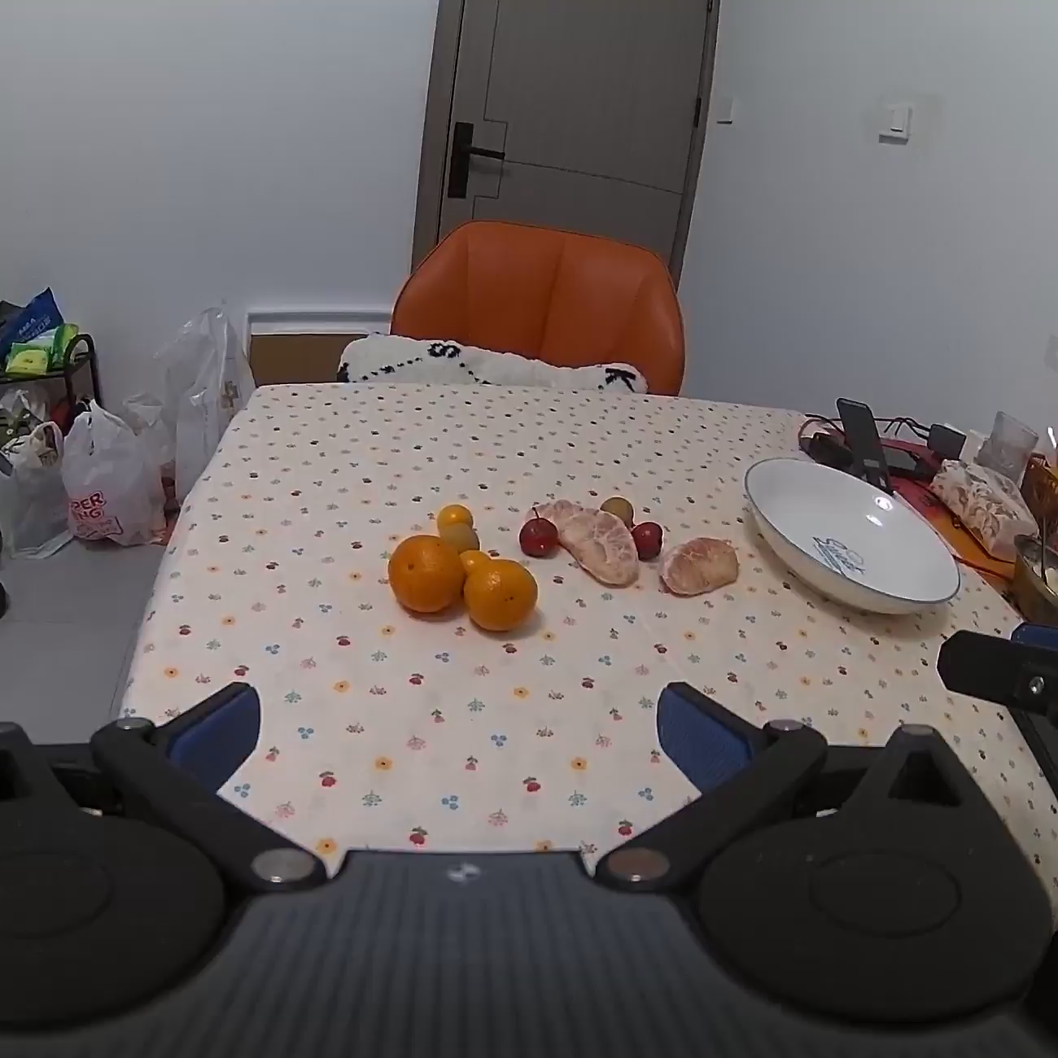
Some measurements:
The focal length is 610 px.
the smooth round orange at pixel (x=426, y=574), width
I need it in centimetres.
4.1 centimetres

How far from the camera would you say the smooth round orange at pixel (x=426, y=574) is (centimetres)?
32.4 centimetres

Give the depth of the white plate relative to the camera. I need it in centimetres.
45.2 centimetres

